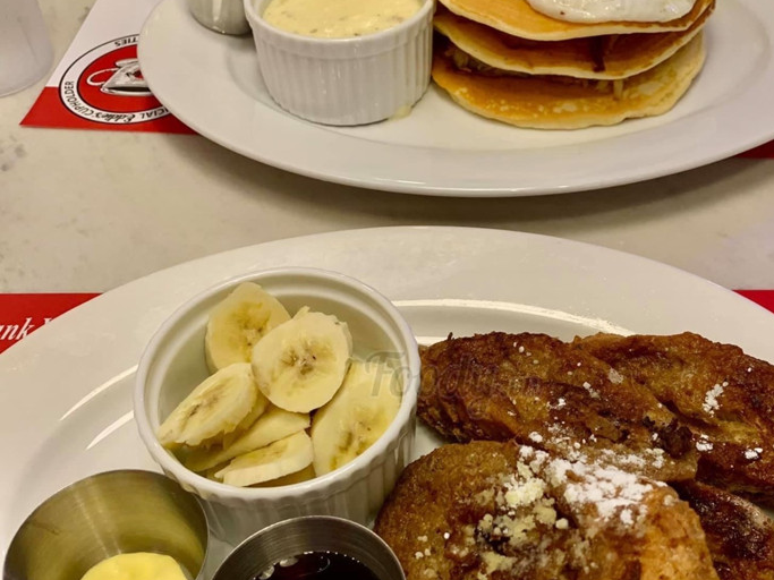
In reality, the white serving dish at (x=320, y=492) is 0.092 meters wide.
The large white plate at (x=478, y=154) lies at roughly 0.502 meters from the camera.
